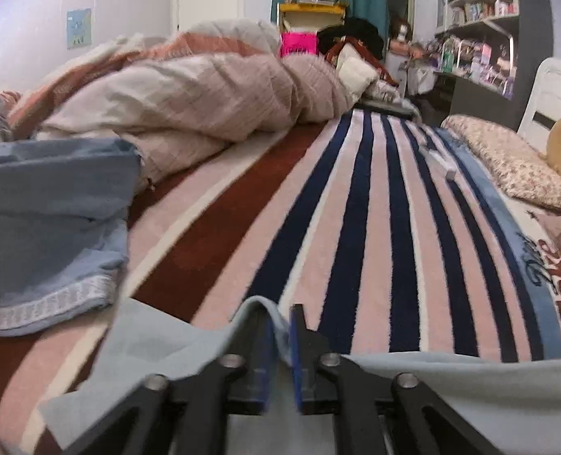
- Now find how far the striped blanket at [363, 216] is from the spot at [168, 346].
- 28.3 cm.
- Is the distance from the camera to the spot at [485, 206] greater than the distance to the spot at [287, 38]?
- No.
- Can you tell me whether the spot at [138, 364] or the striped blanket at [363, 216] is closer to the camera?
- The spot at [138, 364].
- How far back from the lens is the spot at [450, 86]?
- 84.3 cm.
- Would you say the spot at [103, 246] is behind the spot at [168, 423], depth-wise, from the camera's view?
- Yes.
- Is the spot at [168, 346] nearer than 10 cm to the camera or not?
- No.
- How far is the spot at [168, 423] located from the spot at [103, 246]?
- 26.4 cm.
